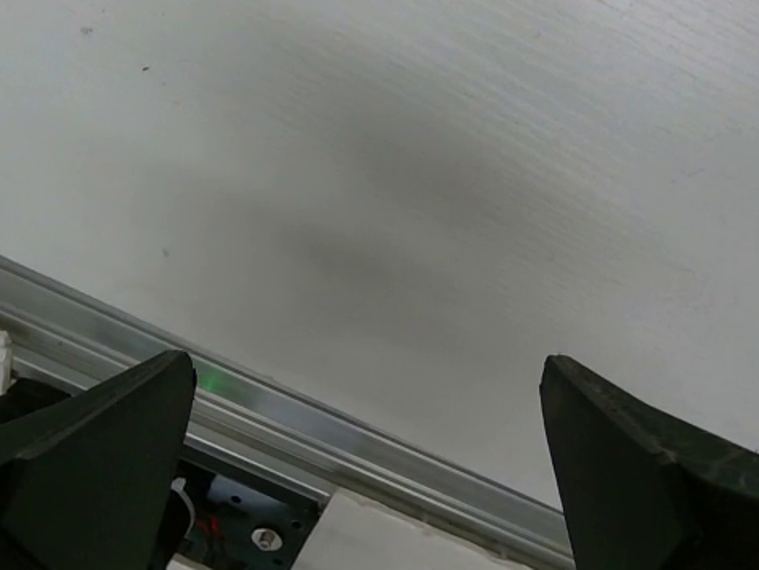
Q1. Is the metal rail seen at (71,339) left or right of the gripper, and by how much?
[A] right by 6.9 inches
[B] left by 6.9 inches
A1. B

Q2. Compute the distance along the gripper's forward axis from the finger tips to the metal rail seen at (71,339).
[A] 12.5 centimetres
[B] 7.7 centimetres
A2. A

